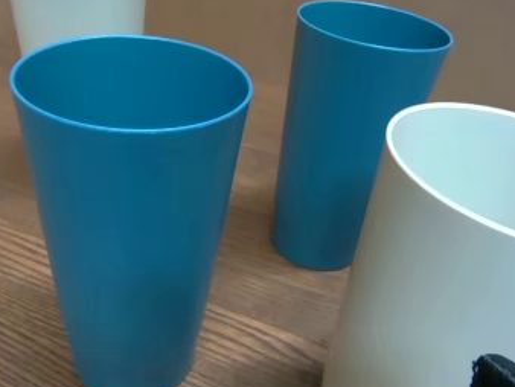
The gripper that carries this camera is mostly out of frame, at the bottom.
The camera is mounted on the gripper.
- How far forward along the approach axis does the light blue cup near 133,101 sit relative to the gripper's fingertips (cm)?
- Estimated 16.1 cm.
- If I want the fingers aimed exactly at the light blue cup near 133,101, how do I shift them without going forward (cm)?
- Approximately 4.7 cm to the left and 0.9 cm up.
